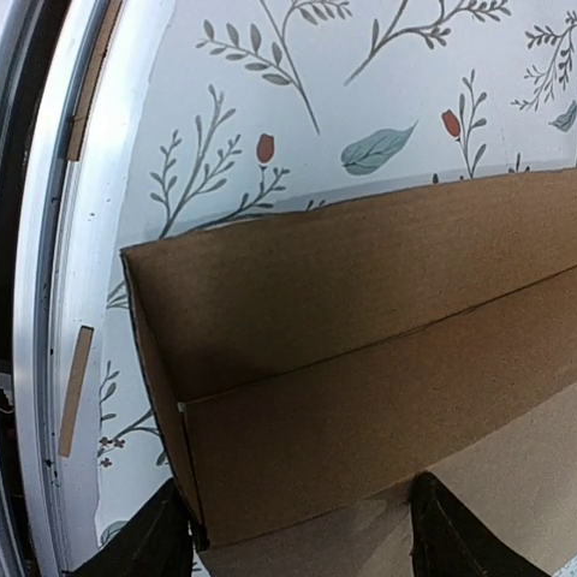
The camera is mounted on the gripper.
Would shifting the box at (474, 333) to the right be the way to align it with the stationary gripper?
Answer:
no
The small tan strip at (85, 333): move left or right to align with the gripper?
Answer:
right
To move toward the small tan strip, should the gripper go up or down in the image?
Answer:
up
Suppose the gripper extends 3in forward. Do the fingertips end up beyond the point level with the small tan strip?
Answer:
yes
